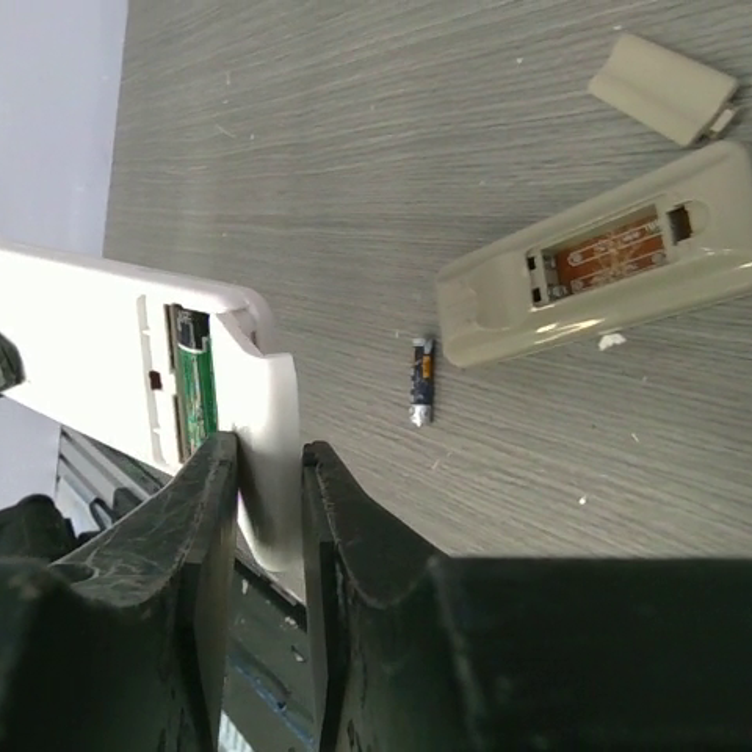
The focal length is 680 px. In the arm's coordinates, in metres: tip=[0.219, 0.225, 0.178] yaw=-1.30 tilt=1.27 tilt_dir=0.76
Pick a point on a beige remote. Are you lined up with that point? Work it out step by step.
Beige remote: pixel (618, 281)
Spot straight below the gripper: (662, 457)
Error right in the picture ≈ 0.001 m
Error up in the picture ≈ 0.061 m
Picture right, in the arm's axes = (cos(yaw), sin(yaw)) = (cos(-1.30), sin(-1.30)) = (0.267, -0.964)
Picture up, in the arm's axes = (-sin(yaw), cos(yaw)) = (0.964, 0.267)
Move = error right × picture right + error up × picture up = 0.001 × (0.267, -0.964) + 0.061 × (0.964, 0.267) = (0.059, 0.015) m
Goal = tip + move = (0.219, 0.225) + (0.059, 0.015) = (0.278, 0.240) m
Length of the move = √(0.059² + 0.015²) = 0.061 m
Lined up (within 0.02 m)? 0.061 ≥ 0.02, so no
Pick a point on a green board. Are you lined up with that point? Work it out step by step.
Green board: pixel (196, 375)
Spot straight below the gripper: (662, 457)
Error right in the picture ≈ -0.019 m
Error up in the picture ≈ 0.020 m
Picture right, in the arm's axes = (cos(yaw), sin(yaw)) = (cos(-1.30), sin(-1.30)) = (0.267, -0.964)
Picture up, in the arm's axes = (-sin(yaw), cos(yaw)) = (0.964, 0.267)
Move = error right × picture right + error up × picture up = -0.019 × (0.267, -0.964) + 0.020 × (0.964, 0.267) = (0.014, 0.024) m
Goal = tip + move = (0.219, 0.225) + (0.014, 0.024) = (0.233, 0.249) m
Length of the move = √(0.014² + 0.024²) = 0.028 m
Lined up (within 0.02 m)? 0.028 ≥ 0.02, so no
